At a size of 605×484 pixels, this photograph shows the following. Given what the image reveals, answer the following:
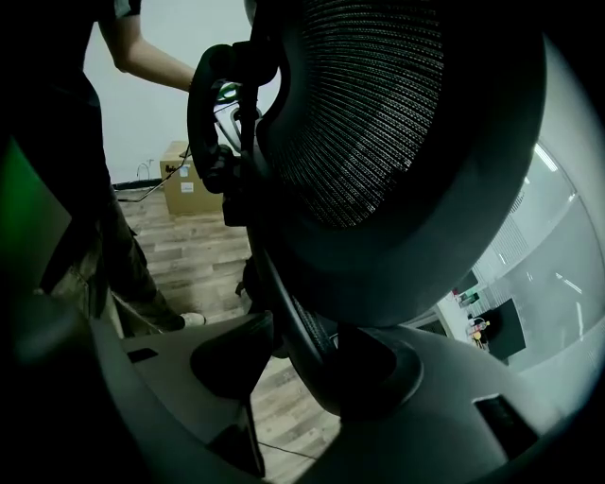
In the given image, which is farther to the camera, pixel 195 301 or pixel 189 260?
pixel 189 260

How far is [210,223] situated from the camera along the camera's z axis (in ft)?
3.966

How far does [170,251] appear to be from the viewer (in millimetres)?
892

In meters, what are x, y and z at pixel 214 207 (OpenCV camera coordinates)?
(-0.893, -0.349, 1.273)

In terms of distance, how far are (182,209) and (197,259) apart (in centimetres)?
55.9

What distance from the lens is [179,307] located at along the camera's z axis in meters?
0.717

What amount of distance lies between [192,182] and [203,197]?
0.176 meters

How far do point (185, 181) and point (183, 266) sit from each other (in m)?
0.689

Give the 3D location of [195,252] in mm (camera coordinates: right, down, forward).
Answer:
(-872, 85, 990)

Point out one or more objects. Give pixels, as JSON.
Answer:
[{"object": "backrest", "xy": [378, 122]}]

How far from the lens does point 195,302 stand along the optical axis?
79.2 centimetres

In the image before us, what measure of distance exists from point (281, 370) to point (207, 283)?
2.606 ft

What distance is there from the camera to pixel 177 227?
3.374 ft

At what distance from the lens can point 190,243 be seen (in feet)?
3.323

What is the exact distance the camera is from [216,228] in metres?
1.209

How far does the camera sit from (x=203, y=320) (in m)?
0.727
